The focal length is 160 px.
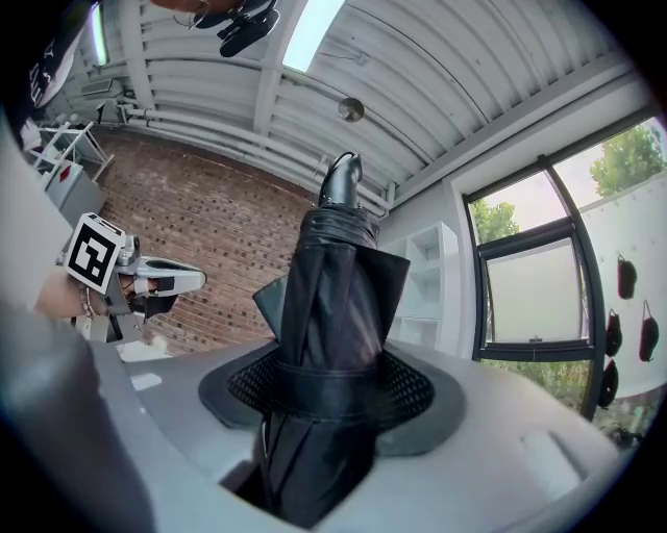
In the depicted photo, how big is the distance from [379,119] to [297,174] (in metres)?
0.98

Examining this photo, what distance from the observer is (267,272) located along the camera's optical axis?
138.7cm

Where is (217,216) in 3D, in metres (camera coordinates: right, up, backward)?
(-1.083, 0.431, -1.267)

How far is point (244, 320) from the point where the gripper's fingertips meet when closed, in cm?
141.4

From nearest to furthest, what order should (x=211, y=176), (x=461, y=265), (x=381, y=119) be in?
(x=461, y=265), (x=381, y=119), (x=211, y=176)

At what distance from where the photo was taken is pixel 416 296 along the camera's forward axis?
103.0 cm

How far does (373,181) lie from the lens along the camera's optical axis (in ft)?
5.95

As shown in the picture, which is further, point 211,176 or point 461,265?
point 211,176

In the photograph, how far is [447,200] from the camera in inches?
47.07

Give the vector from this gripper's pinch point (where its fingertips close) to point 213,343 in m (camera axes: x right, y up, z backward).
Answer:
(-0.996, -0.636, -0.949)

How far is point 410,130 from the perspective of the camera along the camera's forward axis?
44.06 inches

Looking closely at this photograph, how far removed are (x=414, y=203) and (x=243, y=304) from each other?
6.645 ft

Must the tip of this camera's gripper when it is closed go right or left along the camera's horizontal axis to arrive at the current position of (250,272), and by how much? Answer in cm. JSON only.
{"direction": "left", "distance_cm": 72.3}

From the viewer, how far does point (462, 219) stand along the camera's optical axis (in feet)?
3.58

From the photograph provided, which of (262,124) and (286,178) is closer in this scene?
(262,124)

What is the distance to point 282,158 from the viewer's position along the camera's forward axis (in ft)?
4.50

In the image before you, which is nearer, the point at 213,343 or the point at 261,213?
the point at 213,343

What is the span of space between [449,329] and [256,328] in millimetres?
1430

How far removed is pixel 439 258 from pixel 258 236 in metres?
1.57

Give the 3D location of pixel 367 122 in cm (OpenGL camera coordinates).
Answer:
(32.9, 130.1, -116.7)

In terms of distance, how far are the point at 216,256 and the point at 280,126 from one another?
1.47 meters

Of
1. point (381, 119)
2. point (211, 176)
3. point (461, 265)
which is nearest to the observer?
point (461, 265)

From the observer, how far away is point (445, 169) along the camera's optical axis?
46.40 inches

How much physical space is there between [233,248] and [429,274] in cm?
160.6

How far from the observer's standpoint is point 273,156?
133.9cm

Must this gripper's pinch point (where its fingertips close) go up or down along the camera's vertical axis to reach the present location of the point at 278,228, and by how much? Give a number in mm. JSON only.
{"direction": "up", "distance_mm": 384}

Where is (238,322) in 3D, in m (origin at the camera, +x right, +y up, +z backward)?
(-0.806, -0.522, -1.188)
